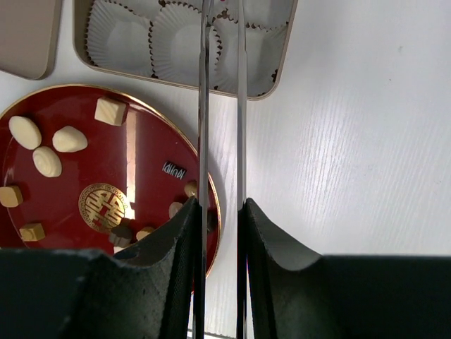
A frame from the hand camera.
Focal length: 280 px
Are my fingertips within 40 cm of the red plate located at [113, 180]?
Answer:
Yes
